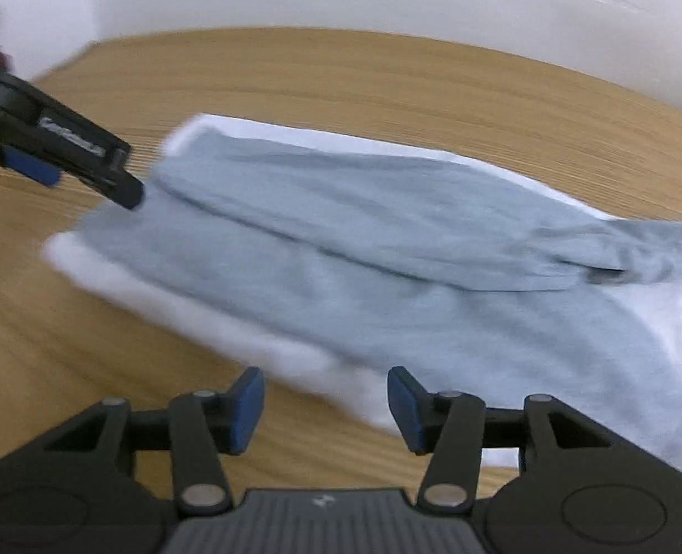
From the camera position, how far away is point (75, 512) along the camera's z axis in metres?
0.045

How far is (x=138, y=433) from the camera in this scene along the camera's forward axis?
82 mm

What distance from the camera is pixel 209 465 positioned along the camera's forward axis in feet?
0.220

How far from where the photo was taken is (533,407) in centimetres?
9.3

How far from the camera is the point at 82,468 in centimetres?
5.6
